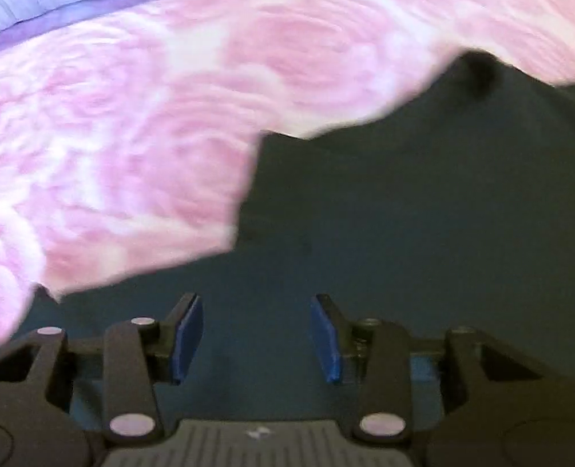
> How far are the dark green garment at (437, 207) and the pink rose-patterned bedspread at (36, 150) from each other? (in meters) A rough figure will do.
Approximately 0.23 m.
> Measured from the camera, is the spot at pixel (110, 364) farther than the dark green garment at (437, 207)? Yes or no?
no
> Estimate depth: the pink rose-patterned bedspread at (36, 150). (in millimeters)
225 mm from the camera.
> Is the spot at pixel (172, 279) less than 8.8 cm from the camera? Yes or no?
no
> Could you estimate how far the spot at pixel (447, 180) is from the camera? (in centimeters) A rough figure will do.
I'd estimate 22 cm.
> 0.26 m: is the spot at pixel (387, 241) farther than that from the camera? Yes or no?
no
